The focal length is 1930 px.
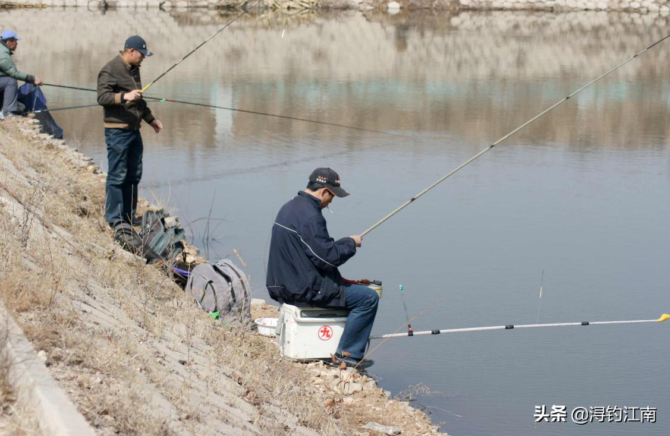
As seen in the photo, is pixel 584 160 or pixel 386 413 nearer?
pixel 386 413

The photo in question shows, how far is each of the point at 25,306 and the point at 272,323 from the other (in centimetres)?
437

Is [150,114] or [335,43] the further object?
[335,43]

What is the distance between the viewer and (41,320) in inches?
320

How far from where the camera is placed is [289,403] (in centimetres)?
973

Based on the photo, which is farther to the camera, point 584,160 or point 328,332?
point 584,160

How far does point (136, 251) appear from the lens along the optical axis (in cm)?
1341

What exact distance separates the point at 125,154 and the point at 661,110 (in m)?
21.0

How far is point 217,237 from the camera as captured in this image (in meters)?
18.6

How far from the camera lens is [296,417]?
31.2 feet

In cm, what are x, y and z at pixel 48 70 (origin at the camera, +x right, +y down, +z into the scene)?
(-577, -298, 3891)

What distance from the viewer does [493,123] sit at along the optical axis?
3048 cm

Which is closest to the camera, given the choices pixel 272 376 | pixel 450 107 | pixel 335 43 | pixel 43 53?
pixel 272 376

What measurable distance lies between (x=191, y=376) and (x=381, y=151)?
17.2m

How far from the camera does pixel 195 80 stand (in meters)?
38.5

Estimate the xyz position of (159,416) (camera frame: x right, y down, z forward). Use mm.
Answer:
(-667, 752, 7324)

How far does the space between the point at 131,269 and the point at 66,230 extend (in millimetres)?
723

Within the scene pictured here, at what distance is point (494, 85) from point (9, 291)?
105 ft

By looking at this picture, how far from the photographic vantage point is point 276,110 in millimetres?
32250

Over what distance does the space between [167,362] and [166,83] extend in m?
28.5

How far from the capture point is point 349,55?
48.2m

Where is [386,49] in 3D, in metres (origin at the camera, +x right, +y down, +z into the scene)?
(1.35, -4.46, 51.12)

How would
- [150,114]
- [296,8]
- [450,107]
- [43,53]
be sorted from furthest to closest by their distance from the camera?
[296,8] > [43,53] > [450,107] > [150,114]
